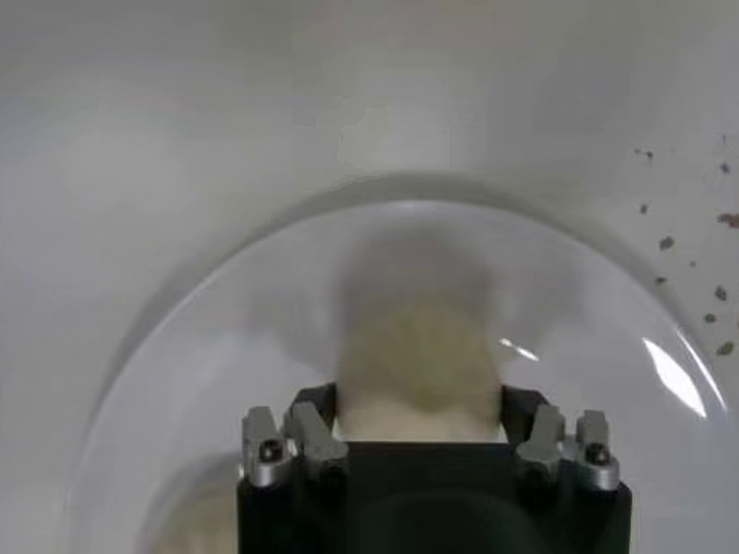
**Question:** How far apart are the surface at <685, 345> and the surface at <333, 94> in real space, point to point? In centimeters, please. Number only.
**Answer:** 22.4

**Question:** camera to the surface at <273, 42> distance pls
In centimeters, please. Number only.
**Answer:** 27.2

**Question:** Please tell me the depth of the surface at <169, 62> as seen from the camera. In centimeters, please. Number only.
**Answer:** 27.1

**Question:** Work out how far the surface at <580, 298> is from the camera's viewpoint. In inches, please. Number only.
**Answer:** 9.4

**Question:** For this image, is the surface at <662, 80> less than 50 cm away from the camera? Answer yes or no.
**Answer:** yes

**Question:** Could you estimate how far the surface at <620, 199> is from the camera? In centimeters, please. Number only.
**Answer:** 26.0

